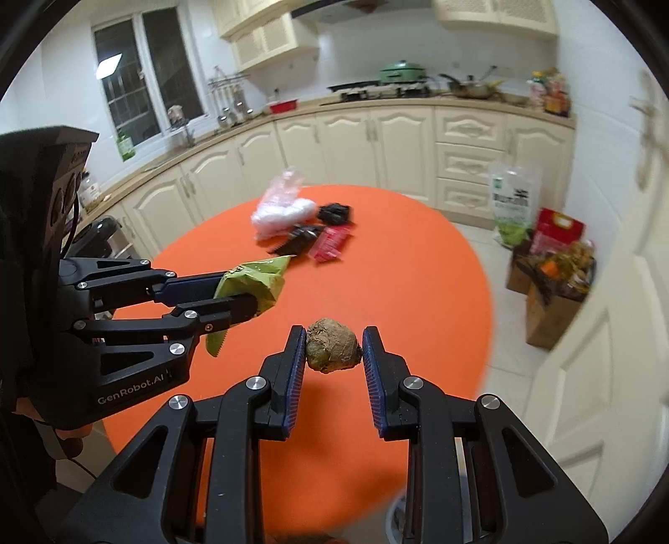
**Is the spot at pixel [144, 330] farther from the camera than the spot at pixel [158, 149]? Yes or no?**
no

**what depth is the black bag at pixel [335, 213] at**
36.5 cm

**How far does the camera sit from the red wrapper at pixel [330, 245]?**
32.4 cm

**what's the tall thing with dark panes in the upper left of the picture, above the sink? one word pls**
Window

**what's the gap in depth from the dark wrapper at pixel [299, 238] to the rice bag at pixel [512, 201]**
75.9 cm

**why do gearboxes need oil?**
Oil cuts friction and wear between the gear teeth and helps carry heat away.

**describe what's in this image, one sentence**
A black gripper holds a lumpy brown object over an orange table in a kitchen with cream cabinets, while another gripper on the left holds a crumpled green wrapper.

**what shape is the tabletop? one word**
Round

